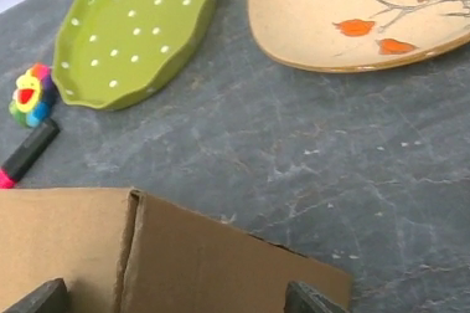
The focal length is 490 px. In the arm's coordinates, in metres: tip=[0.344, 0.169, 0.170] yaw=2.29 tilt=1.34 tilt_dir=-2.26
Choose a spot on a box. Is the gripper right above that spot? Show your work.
Box: at (179, 294)
Going straight down, the gripper lands at: (177, 292)
Offset right in the picture ≈ 0.002 m
Offset up in the picture ≈ -0.002 m
Picture right, in the arm's axes = (cos(yaw), sin(yaw)) = (cos(2.29), sin(2.29)) = (-0.659, 0.752)
Picture up, in the arm's axes = (-sin(yaw), cos(yaw)) = (-0.752, -0.659)
Move = offset right * picture right + offset up * picture up = 0.002 * (-0.659, 0.752) + (-0.002) * (-0.752, -0.659) = (0.000, 0.003) m
Target = tip + move = (0.344, 0.169) + (0.000, 0.003) = (0.344, 0.172) m
Length of the move = sqrt(0.000^2 + 0.003^2) = 0.003 m
Lined up (within 0.02 m)? 0.003 < 0.02, so yes
